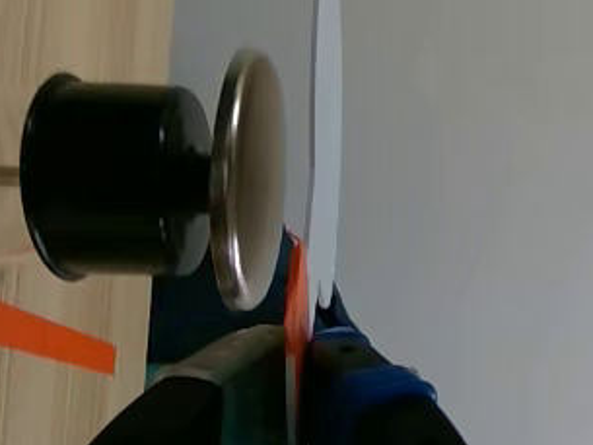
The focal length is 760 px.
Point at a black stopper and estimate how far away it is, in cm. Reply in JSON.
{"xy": [119, 175], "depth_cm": 12.7}
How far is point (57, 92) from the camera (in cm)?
13.0
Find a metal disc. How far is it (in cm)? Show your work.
Location: (247, 175)
Opposite edges: (247, 49), (247, 309)
Size in pixels = 309 − 49 = 260 px
True size ≈ 4.7 cm
Depth = focal length × true size ÷ size in pixels = 760 × 4.7 ÷ 260 = 13.7 cm
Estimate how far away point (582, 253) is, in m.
1.045
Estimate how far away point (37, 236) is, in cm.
13.3
